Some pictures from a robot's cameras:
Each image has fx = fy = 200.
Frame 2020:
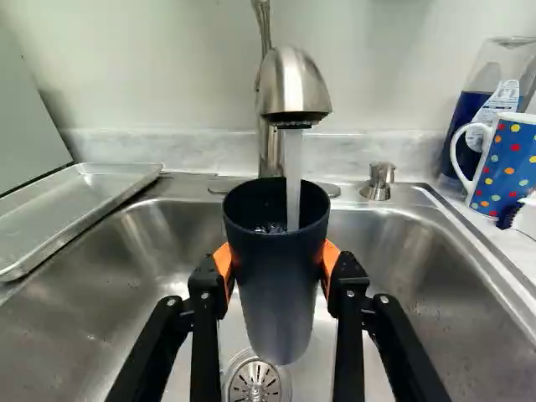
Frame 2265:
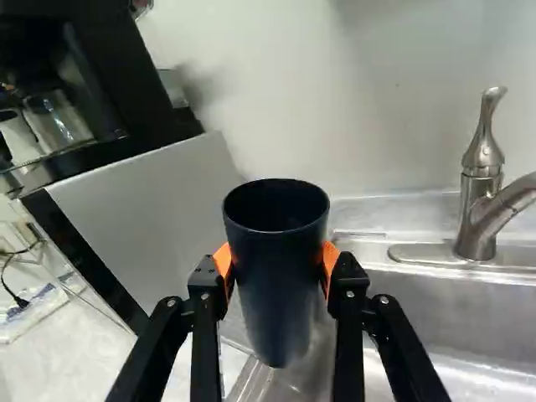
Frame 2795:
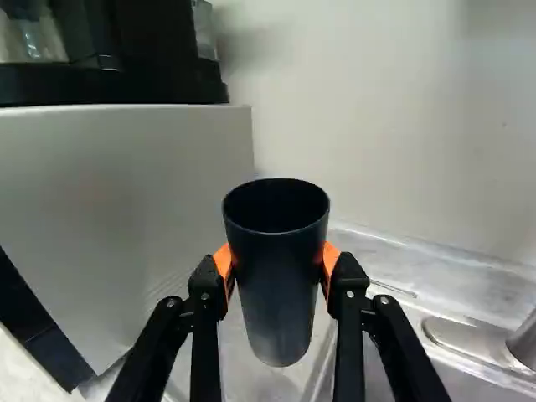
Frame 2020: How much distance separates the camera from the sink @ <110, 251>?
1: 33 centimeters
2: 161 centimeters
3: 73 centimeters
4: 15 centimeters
1: 33 centimeters
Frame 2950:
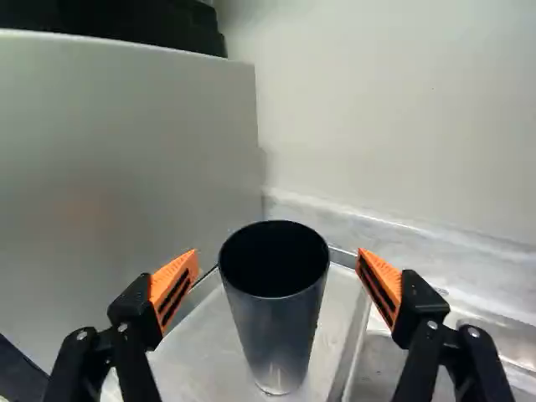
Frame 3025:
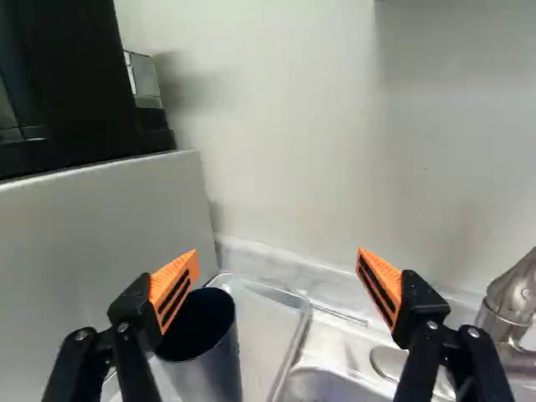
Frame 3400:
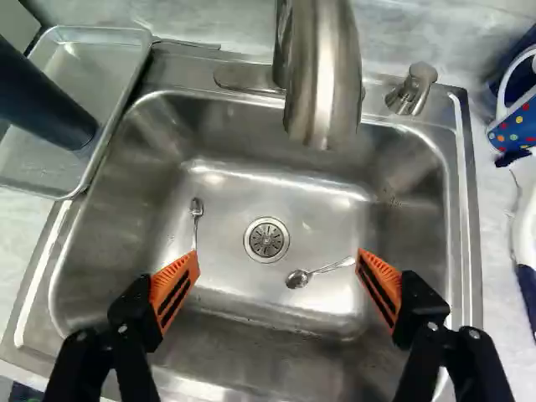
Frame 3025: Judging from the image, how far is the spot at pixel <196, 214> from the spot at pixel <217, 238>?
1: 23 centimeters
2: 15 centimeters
2: 15 centimeters
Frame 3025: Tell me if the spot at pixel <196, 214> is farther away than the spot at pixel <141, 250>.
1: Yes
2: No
1: Yes
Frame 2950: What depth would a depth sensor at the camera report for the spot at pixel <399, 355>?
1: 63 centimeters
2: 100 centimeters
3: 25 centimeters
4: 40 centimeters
3: 25 centimeters
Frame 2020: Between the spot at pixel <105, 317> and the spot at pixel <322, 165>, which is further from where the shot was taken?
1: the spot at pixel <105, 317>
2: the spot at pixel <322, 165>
2: the spot at pixel <322, 165>
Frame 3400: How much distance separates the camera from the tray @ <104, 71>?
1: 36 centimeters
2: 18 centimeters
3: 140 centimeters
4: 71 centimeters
1: 36 centimeters
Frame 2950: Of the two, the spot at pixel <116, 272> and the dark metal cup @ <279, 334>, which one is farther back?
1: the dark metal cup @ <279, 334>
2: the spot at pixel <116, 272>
2: the spot at pixel <116, 272>
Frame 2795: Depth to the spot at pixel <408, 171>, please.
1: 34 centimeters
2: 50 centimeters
1: 34 centimeters
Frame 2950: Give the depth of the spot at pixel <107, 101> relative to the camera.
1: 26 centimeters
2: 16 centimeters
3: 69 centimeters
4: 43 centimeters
2: 16 centimeters
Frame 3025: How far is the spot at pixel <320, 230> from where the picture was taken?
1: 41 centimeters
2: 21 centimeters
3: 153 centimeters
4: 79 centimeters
1: 41 centimeters
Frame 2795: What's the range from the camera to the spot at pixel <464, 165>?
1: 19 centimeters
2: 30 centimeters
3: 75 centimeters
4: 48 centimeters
2: 30 centimeters
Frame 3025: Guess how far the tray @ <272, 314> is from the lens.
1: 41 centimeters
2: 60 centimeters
1: 41 centimeters
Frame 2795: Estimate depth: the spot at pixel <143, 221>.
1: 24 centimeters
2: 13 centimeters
1: 24 centimeters
